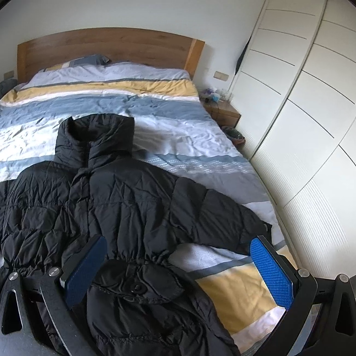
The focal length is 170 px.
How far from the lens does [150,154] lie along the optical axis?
62.0 centimetres

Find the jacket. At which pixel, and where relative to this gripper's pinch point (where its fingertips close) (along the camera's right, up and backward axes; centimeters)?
(120, 202), offset (-15.3, -2.1, -29.1)

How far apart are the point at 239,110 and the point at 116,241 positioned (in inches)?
69.20

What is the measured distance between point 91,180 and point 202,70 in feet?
5.49

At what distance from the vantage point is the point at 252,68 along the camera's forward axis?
134.4 cm

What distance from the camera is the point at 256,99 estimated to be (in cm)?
137.1

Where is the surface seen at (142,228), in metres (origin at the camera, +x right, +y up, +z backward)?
(-0.082, -0.116, -0.372)

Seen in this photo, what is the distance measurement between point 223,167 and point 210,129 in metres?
0.30

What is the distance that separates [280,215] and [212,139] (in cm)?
88.9

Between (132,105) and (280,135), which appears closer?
(132,105)

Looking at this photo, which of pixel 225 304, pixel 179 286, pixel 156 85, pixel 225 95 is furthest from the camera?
pixel 225 95

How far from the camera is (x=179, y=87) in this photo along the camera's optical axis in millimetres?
1186

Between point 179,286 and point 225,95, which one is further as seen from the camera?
point 225,95

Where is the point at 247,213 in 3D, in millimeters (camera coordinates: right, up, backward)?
(212, -108, -472)

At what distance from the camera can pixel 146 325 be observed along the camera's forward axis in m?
0.22

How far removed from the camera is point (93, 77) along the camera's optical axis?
3.416 ft

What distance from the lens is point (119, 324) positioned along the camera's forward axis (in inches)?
8.03

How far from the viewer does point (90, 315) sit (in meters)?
0.20
